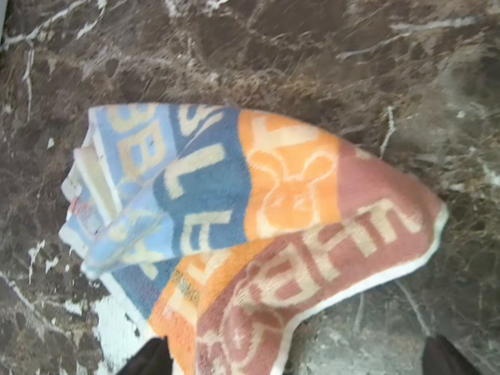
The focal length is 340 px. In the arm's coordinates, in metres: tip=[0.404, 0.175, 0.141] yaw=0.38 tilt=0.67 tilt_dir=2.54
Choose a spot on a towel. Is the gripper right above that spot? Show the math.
Towel: pixel (237, 218)
Going straight down, the gripper lands at: (368, 268)
Offset right in the picture: about -0.080 m
Offset up in the picture: about 0.026 m
Picture right, in the arm's axes = (cos(yaw), sin(yaw)) = (cos(0.38), sin(0.38)) = (0.929, 0.371)
Picture up, in the arm's axes = (-sin(yaw), cos(yaw)) = (-0.371, 0.929)
Move = offset right * picture right + offset up * picture up = -0.080 * (0.929, 0.371) + 0.026 * (-0.371, 0.929) = (-0.084, -0.006) m
Goal = tip + move = (0.404, 0.175) + (-0.084, -0.006) = (0.320, 0.169) m
Length of the move = sqrt((-0.084)^2 + (-0.006)^2) = 0.084 m
Lined up (within 0.02 m)? 0.084 >= 0.02, so no
